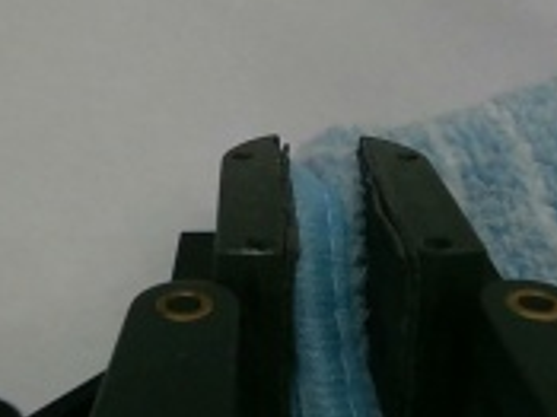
### Which of the point at (498, 370) or the point at (466, 163) is the shorter distance from the camera?
[a] the point at (498, 370)
[b] the point at (466, 163)
[a] the point at (498, 370)

### dist the point at (103, 303) to the point at (405, 354)?
[a] 10.5 centimeters
[b] 6.6 centimeters
[c] 2.5 centimeters
[d] 4.1 centimeters
[b] 6.6 centimeters

### Of the point at (103, 303) and the point at (405, 354), which is a longer way from the camera?
[a] the point at (103, 303)
[b] the point at (405, 354)
[a] the point at (103, 303)

### Tell which is farther away: the point at (23, 179) or the point at (421, 278).
[a] the point at (421, 278)
[b] the point at (23, 179)
[b] the point at (23, 179)

### Please verify whether the lens is less than 5.4 centimeters from the point at (52, 198).
[a] Yes
[b] No
[b] No

